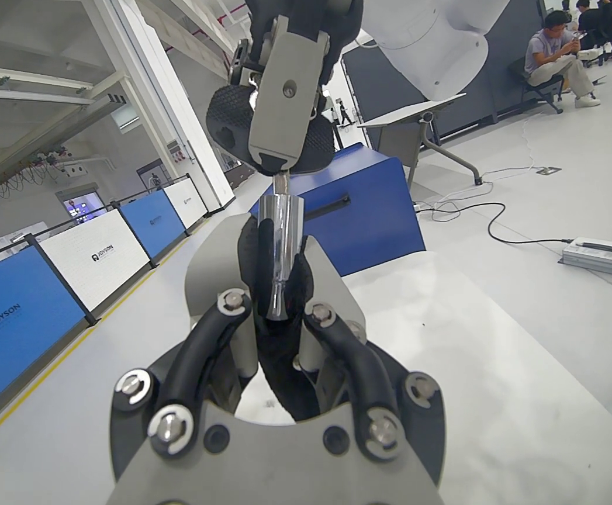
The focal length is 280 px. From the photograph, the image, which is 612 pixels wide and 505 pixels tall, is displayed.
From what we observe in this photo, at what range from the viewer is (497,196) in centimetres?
208.5

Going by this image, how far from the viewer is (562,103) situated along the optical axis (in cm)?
348.1

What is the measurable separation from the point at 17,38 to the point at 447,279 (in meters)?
6.280

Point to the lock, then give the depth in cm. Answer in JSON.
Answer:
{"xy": [284, 216], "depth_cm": 11.4}

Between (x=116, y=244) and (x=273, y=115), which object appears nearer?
(x=273, y=115)

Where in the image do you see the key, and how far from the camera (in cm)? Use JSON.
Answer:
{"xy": [282, 183], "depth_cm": 12.3}

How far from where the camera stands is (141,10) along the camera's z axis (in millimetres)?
4136

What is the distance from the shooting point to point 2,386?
2026 millimetres

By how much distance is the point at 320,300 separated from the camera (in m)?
0.094

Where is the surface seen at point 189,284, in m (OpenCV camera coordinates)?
(-0.037, 0.010, 0.086)

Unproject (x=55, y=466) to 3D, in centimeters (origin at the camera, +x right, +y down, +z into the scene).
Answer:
(-126.6, 109.9, 123.5)

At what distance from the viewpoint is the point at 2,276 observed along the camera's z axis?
2.239 meters

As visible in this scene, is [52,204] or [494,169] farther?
[52,204]

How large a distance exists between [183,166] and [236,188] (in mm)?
2031

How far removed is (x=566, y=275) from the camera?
1.219 meters

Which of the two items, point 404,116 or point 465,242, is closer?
point 465,242

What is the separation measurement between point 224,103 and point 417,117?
247.2 centimetres

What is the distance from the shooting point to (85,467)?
1.183 metres

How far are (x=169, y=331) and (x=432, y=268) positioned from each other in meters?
2.109
